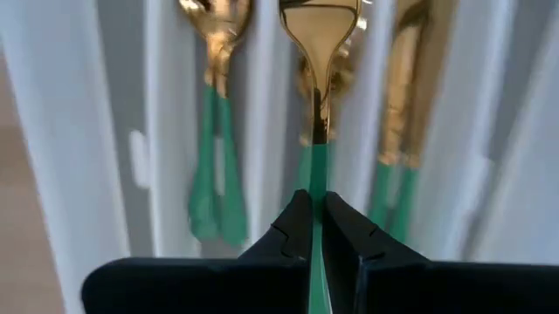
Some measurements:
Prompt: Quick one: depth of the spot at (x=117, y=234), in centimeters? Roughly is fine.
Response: 21

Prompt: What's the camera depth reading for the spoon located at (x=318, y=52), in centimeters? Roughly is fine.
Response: 12

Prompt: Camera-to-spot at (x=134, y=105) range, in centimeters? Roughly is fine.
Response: 19

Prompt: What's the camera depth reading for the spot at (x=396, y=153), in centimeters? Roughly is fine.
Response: 17

